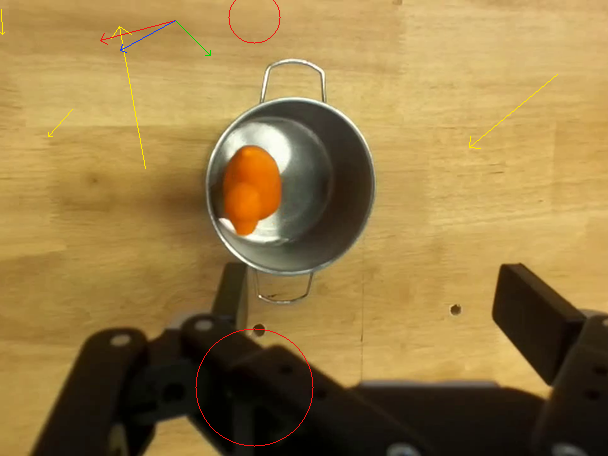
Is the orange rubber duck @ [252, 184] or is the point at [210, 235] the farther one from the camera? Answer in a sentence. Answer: The point at [210, 235] is more distant.
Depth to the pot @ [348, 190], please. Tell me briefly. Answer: Somewhere near 30.0 cm.
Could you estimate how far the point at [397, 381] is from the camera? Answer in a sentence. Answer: That's 36.9 cm.
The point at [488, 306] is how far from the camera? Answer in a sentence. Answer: I'd say 37.9 cm.
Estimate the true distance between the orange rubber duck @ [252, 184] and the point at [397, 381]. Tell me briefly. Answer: 21.6 cm or so.
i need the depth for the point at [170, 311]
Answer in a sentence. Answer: It's roughly 31.0 cm from the lens.
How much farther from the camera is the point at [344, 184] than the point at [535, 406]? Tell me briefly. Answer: Roughly 21.2 cm.
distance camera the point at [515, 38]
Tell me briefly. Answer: Estimated at 34.2 cm.
